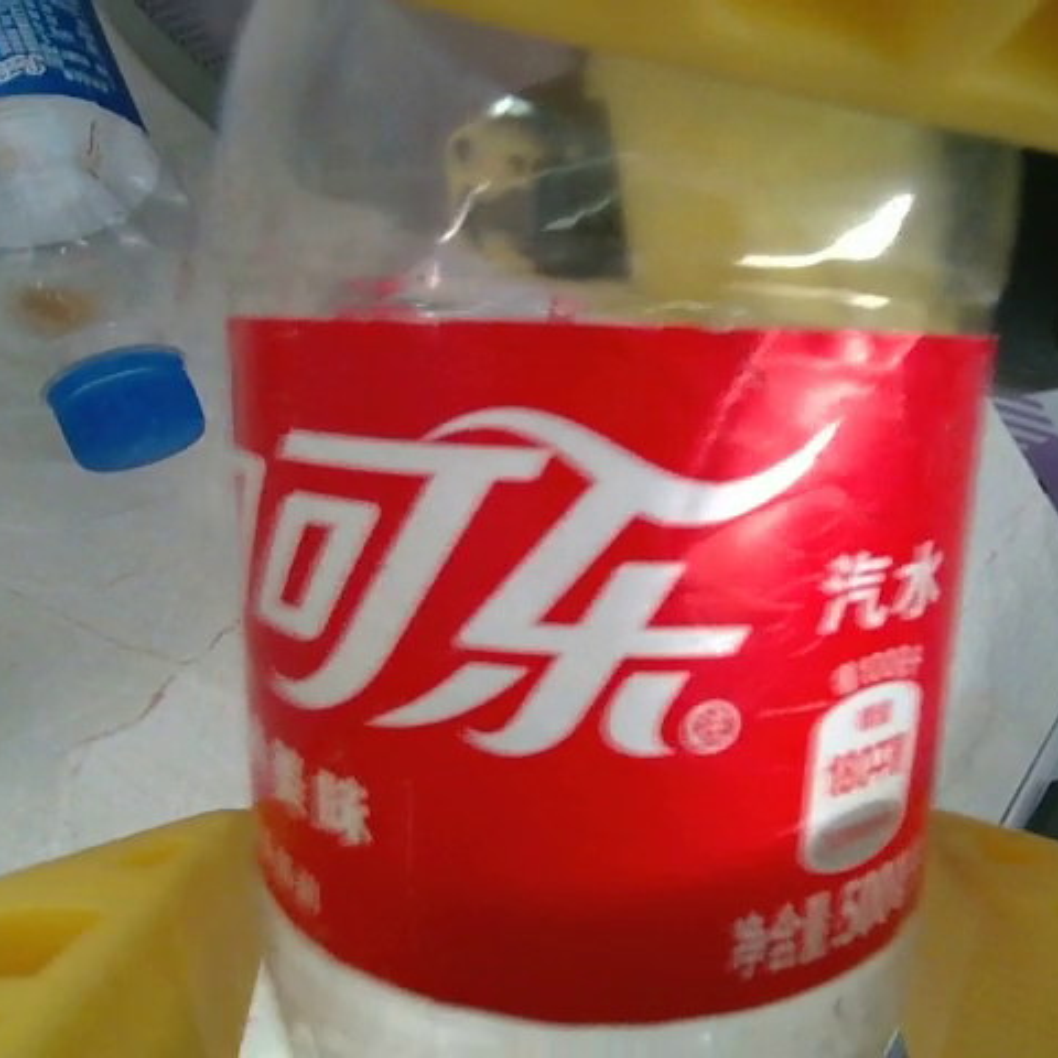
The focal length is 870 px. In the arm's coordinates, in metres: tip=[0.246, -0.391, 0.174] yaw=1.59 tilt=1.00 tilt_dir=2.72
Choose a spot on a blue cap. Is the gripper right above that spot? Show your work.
Blue cap: at (124, 408)
Where the gripper would land: (570, 859)
Error right in the picture ≈ -0.045 m
Error up in the picture ≈ 0.097 m
Picture right, in the arm's axes = (cos(yaw), sin(yaw)) = (cos(1.59), sin(1.59)) = (-0.019, 1.000)
Picture up, in the arm's axes = (-sin(yaw), cos(yaw)) = (-1.000, -0.019)
Move = error right * picture right + error up * picture up = -0.045 * (-0.019, 1.000) + 0.097 * (-1.000, -0.019) = (-0.096, -0.047) m
New position = tip + move = (0.246, -0.391) + (-0.096, -0.047) = (0.150, -0.438) m
Length of the move = sqrt((-0.096)^2 + (-0.047)^2) = 0.107 m
Lined up (within 0.02 m)? 0.107 >= 0.02, so no
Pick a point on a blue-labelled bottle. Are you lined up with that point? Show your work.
Blue-labelled bottle: at (3, 113)
Where the gripper would land: (570, 859)
Error right in the picture ≈ -0.081 m
Error up in the picture ≈ 0.149 m
Picture right, in the arm's axes = (cos(yaw), sin(yaw)) = (cos(1.59), sin(1.59)) = (-0.019, 1.000)
Picture up, in the arm's axes = (-sin(yaw), cos(yaw)) = (-1.000, -0.019)
Move = error right * picture right + error up * picture up = -0.081 * (-0.019, 1.000) + 0.149 * (-1.000, -0.019) = (-0.147, -0.084) m
New position = tip + move = (0.246, -0.391) + (-0.147, -0.084) = (0.099, -0.475) m
Length of the move = sqrt((-0.147)^2 + (-0.084)^2) = 0.169 m
Lined up (within 0.02 m)? 0.169 >= 0.02, so no
